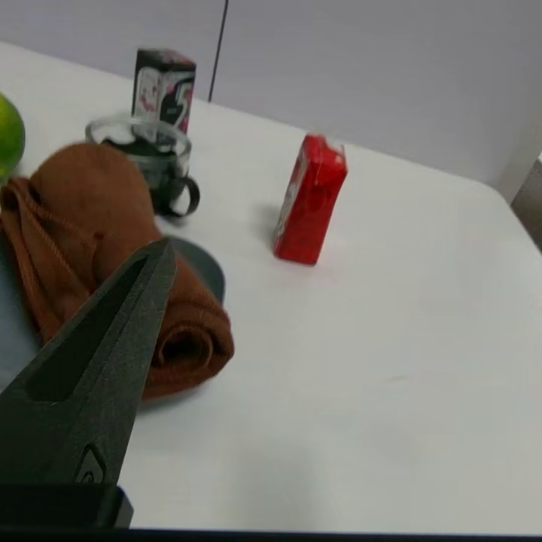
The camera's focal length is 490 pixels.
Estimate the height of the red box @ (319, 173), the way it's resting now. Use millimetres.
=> As it sits, the red box @ (319, 173) is 90 mm tall.
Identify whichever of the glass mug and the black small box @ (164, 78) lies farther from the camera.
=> Out of the glass mug and the black small box @ (164, 78), the one further from the camera is the black small box.
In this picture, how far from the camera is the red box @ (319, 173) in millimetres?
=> Relative to the camera, the red box @ (319, 173) sits at a depth of 336 mm.
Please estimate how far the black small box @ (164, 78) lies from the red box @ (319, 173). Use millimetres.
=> The Euclidean distance from the black small box @ (164, 78) to the red box @ (319, 173) measures 199 mm.
